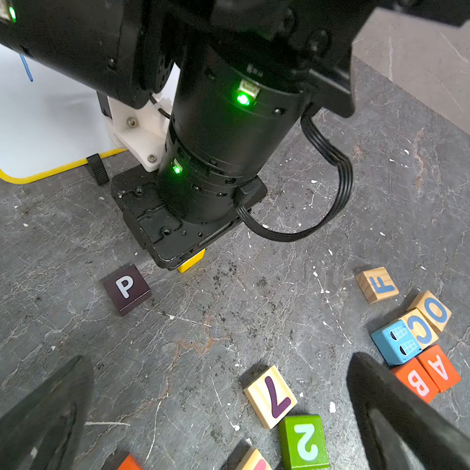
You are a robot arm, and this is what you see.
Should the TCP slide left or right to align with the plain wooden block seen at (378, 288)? right
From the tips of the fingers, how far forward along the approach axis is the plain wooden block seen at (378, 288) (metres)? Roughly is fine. 0.15
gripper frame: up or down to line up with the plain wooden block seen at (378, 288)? down
